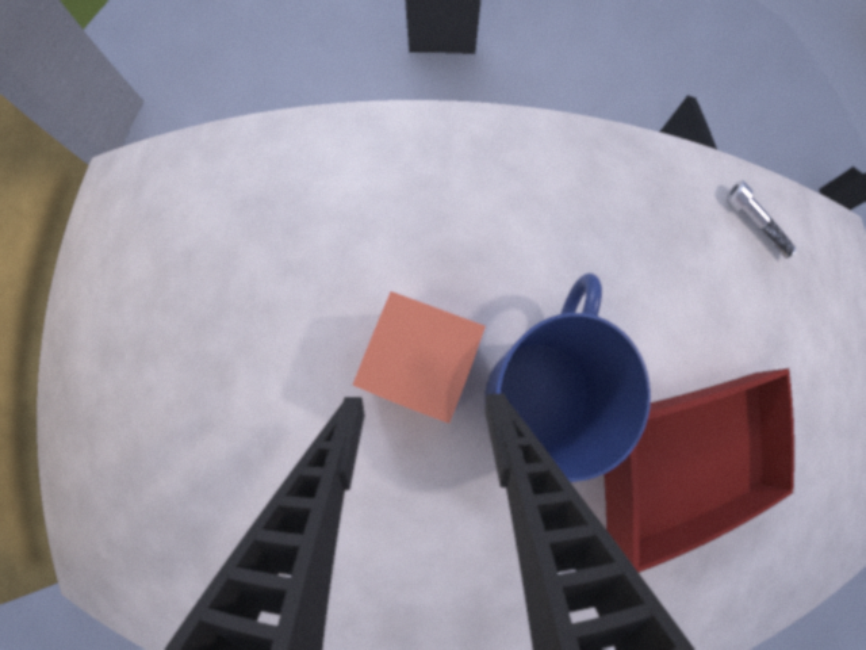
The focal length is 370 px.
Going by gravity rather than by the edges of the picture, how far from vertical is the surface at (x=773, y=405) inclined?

Approx. 0 degrees

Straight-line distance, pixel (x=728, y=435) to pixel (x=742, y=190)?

Approx. 234 millimetres

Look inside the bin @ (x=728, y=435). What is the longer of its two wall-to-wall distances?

Approx. 173 millimetres

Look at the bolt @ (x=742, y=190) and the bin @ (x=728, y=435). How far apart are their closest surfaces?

Approx. 137 millimetres

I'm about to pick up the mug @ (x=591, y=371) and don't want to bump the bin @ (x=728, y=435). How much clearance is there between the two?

Approx. 8 millimetres

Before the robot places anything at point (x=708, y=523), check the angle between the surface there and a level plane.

Approx. 90 degrees

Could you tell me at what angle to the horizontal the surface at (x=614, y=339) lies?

Approx. 86 degrees

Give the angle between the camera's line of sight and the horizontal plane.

Approx. 79 degrees

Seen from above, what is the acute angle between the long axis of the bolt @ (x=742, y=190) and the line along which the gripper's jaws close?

Approx. 39 degrees

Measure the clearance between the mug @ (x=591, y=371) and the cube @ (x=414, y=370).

Approx. 14 millimetres

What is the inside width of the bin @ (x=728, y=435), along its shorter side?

Approx. 104 millimetres

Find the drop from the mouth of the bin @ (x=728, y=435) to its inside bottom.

Approx. 40 millimetres

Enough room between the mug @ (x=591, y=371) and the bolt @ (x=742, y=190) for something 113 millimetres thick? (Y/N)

Y

